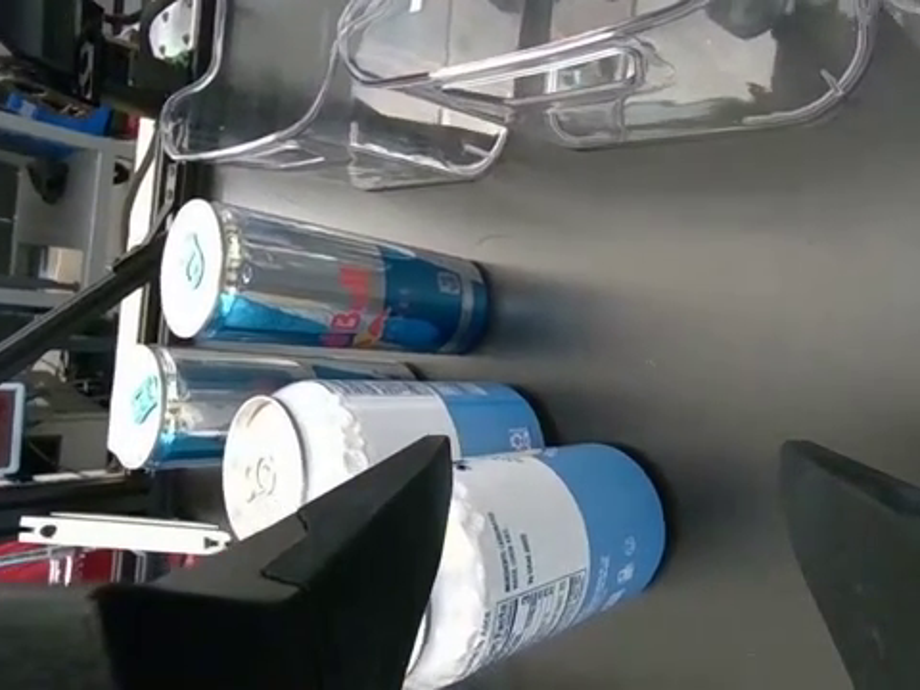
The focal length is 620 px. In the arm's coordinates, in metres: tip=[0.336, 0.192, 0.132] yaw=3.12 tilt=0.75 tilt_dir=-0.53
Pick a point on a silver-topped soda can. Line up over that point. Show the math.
Silver-topped soda can: at (311, 432)
Spot straight below the gripper: (836, 396)
Error right in the image ≈ -0.138 m
Error up in the image ≈ -0.012 m
Image right, in the arm's axes = (cos(yaw), sin(yaw)) = (cos(3.12), sin(3.12)) = (-1.000, 0.022)
Image up, in the arm's axes = (-sin(yaw), cos(yaw)) = (-0.022, -1.000)
Move = error right × image right + error up × image up = -0.138 × (-1.000, 0.022) + (-0.012) × (-0.022, -1.000) = (0.138, 0.009) m
New position = tip + move = (0.336, 0.192) + (0.138, 0.009) = (0.474, 0.201) m
Length of the move = √(0.138² + 0.009²) = 0.138 m
Lined up already (within 0.02 m)? 0.138 ≥ 0.02, so no
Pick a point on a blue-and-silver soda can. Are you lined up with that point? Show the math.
Blue-and-silver soda can: at (280, 280)
Spot straight below the gripper: (836, 396)
Error right in the image ≈ -0.170 m
Error up in the image ≈ 0.041 m
Image right, in the arm's axes = (cos(yaw), sin(yaw)) = (cos(3.12), sin(3.12)) = (-1.000, 0.022)
Image up, in the arm's axes = (-sin(yaw), cos(yaw)) = (-0.022, -1.000)
Move = error right × image right + error up × image up = -0.170 × (-1.000, 0.022) + 0.041 × (-0.022, -1.000) = (0.169, -0.045) m
New position = tip + move = (0.336, 0.192) + (0.169, -0.045) = (0.505, 0.147) m
Length of the move = √(0.169² + (-0.045)²) = 0.175 m
Lined up (within 0.02 m)? 0.175 ≥ 0.02, so no
